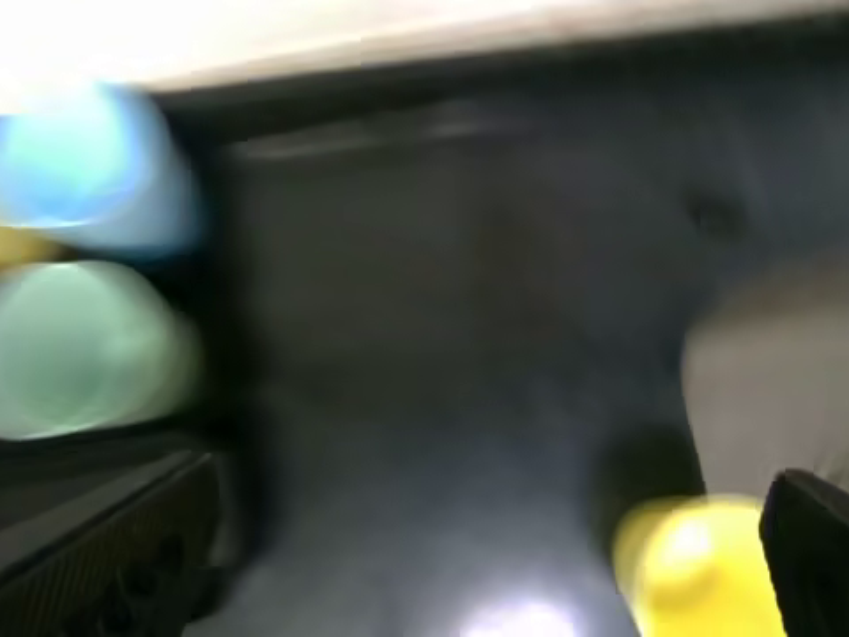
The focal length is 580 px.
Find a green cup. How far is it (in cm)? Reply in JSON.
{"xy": [78, 344], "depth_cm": 24.9}
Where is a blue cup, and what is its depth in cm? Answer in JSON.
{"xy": [87, 179], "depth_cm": 25.9}
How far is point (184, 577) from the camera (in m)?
0.094
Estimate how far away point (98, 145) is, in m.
0.261
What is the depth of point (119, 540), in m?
0.074
